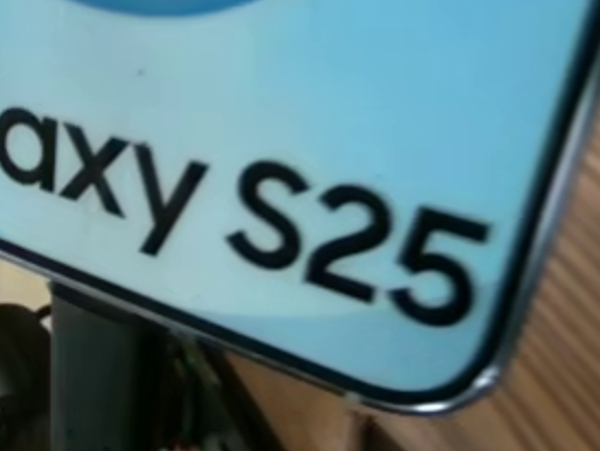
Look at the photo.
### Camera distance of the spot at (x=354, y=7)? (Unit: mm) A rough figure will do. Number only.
47

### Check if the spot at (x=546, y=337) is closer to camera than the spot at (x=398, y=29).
no

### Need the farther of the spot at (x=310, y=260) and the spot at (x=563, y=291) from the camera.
spot at (x=563, y=291)

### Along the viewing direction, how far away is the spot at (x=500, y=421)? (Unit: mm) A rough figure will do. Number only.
315

